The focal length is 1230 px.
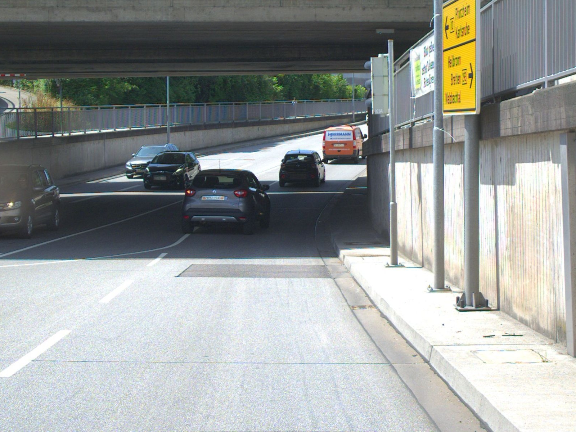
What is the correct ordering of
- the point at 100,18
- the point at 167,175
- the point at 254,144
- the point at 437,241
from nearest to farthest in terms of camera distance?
the point at 437,241
the point at 100,18
the point at 167,175
the point at 254,144

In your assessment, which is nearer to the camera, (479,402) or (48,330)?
(479,402)

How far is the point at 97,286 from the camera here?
17.7 meters

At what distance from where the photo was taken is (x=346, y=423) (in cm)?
803

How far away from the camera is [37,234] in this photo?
28.1 m

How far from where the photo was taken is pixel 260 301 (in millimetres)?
16056

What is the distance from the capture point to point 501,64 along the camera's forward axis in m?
13.5

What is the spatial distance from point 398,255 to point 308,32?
1106 cm

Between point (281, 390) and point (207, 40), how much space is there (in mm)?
26709

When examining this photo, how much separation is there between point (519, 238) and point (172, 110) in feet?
193

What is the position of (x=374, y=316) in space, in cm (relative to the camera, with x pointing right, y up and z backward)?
(103, -118, -1458)

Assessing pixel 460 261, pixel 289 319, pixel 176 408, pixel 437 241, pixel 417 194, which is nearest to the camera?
pixel 176 408

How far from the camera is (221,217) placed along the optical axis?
29.2m

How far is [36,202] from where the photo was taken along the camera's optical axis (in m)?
28.1

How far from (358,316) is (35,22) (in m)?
15.0

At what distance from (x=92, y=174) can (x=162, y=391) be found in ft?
159

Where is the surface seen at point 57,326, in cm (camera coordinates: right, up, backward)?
(-248, -118, -1325)

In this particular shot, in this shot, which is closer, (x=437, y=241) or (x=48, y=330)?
(x=48, y=330)

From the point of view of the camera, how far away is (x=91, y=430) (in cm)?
778

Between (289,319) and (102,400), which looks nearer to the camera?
(102,400)

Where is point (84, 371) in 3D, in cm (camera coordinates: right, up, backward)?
(-168, -128, -1019)

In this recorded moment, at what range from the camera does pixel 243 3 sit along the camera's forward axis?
2777 cm

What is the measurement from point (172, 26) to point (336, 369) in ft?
64.2
